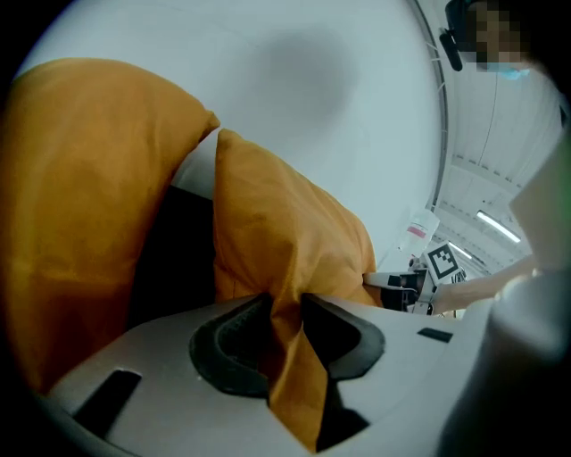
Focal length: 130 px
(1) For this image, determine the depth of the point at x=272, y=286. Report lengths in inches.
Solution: 3.9in
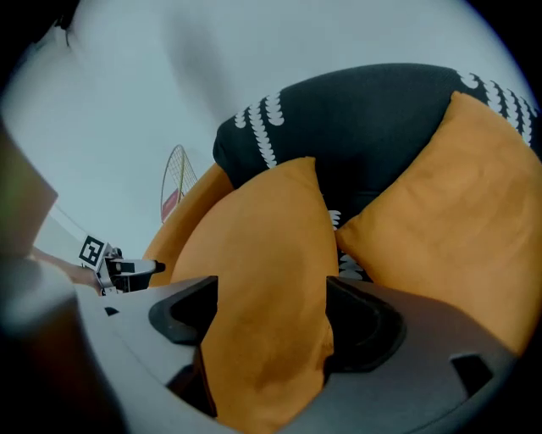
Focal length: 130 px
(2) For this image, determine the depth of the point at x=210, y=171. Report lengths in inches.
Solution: 19.5in
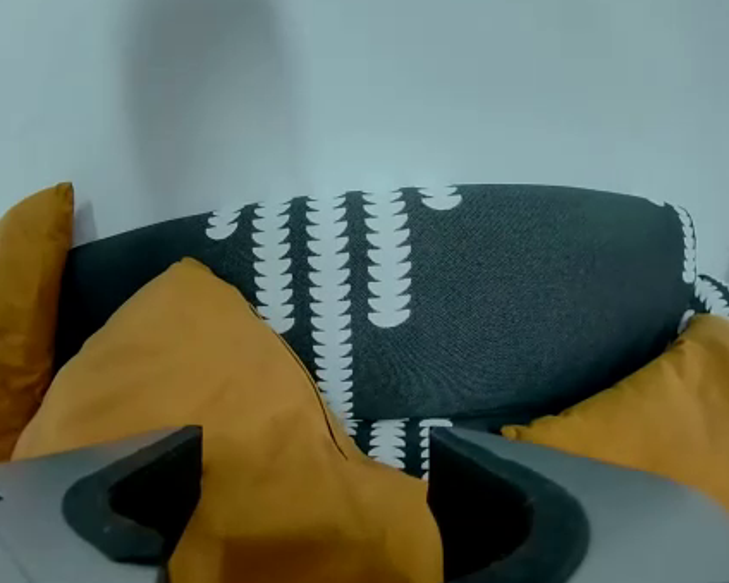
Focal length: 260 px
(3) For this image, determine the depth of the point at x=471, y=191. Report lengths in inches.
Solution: 11.7in
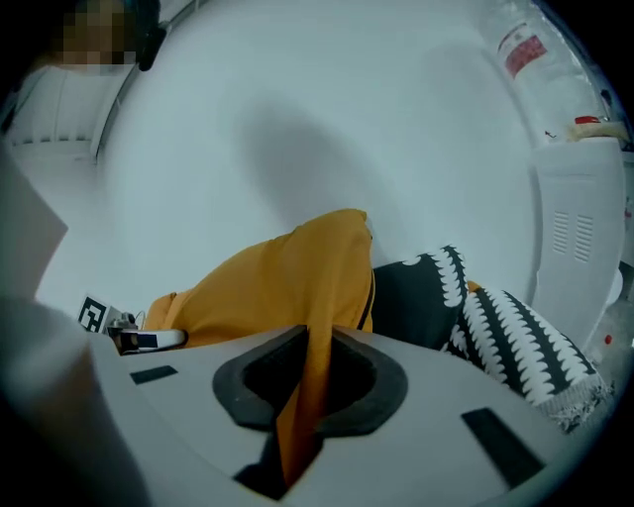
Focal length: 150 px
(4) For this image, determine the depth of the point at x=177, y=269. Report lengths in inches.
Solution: 20.4in
